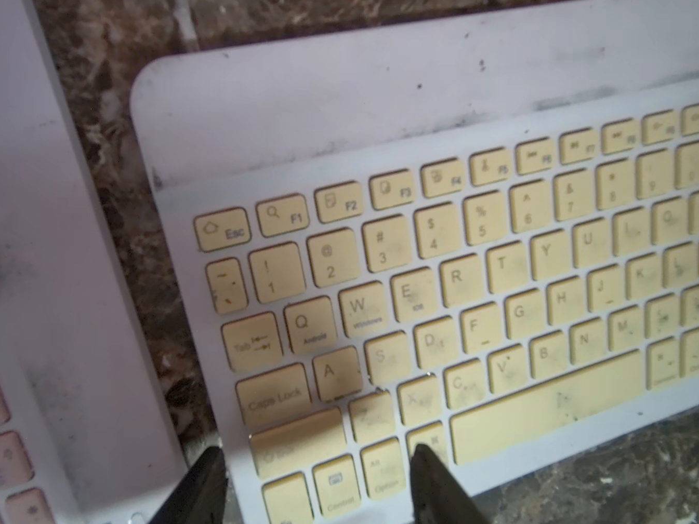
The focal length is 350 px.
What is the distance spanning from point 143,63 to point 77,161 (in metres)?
0.029

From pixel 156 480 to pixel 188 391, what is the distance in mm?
28

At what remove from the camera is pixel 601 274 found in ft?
0.443

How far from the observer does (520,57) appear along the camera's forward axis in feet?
0.384

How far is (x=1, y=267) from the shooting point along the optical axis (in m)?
0.079

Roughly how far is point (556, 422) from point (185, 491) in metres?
0.132

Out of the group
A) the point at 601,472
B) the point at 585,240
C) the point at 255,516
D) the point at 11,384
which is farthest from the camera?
the point at 601,472

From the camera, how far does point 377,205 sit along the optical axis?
0.109 meters

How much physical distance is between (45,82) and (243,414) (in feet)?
0.318

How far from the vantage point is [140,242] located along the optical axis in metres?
0.090

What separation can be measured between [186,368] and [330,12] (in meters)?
0.103

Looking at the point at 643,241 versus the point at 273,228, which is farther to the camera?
the point at 643,241

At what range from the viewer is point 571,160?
12.8cm

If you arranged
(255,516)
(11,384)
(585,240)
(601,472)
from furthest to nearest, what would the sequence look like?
(601,472)
(585,240)
(255,516)
(11,384)

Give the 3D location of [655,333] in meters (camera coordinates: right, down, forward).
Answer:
(0.116, 0.026, 0.147)

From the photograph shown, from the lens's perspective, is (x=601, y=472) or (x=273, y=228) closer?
(x=273, y=228)

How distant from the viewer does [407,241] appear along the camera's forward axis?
113 mm

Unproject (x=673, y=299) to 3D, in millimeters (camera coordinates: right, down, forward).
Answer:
(123, 14, 147)

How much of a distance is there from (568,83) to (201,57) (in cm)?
11.5

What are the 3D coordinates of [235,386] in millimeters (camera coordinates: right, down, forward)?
(-35, 35, 102)

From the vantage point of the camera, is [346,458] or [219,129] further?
[346,458]

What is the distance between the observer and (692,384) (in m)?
0.157

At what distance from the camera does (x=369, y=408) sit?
11.6 centimetres
